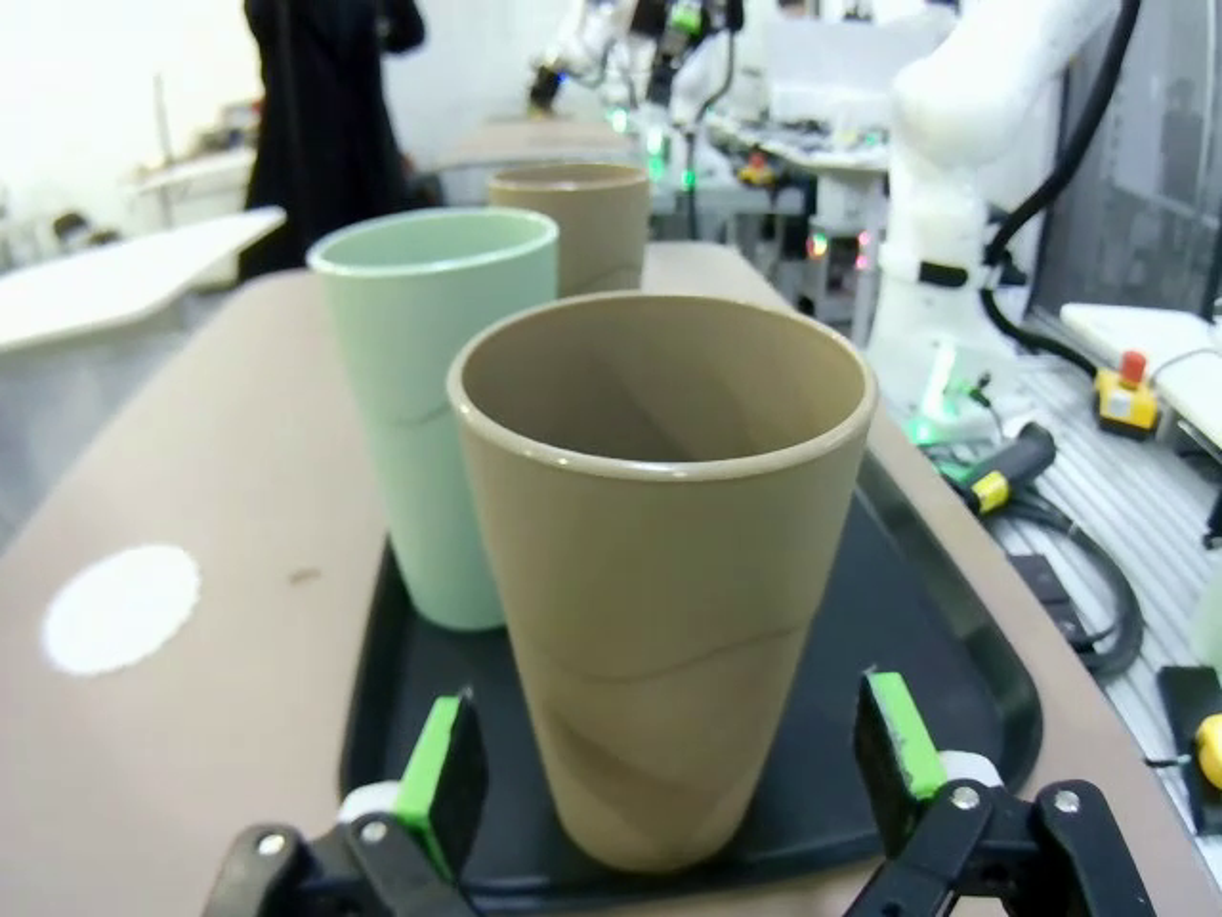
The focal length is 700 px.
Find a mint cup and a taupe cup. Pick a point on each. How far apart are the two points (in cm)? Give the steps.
Mint cup: at (417, 281), depth ≈ 19.6 cm
Taupe cup: at (646, 411), depth ≈ 18.1 cm
Offset in the image plane ≈ 7.8 cm
Depth offset = 19.6 - 18.1 = 1.5 cm
Straight-line distance = sqrt(offset in the image plane^2 + depth offset^2) = sqrt(7.8^2 + 1.5^2) = 7.9 cm
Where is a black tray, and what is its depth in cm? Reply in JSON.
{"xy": [909, 619], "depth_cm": 28.5}
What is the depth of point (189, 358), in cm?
57.3
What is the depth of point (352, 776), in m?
0.211
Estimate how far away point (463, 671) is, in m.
0.270
